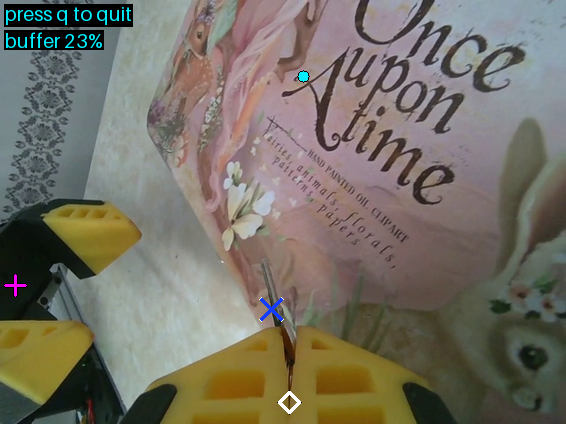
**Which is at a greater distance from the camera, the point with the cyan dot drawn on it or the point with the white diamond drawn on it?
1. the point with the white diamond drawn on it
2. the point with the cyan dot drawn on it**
2

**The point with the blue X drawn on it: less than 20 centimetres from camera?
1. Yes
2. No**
1

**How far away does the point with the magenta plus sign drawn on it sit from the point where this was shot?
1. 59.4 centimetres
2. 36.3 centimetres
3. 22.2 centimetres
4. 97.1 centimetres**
3

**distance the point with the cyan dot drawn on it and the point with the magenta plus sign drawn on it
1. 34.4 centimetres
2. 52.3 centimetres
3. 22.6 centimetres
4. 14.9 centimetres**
3

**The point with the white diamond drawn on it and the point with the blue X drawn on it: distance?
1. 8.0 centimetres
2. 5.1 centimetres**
2

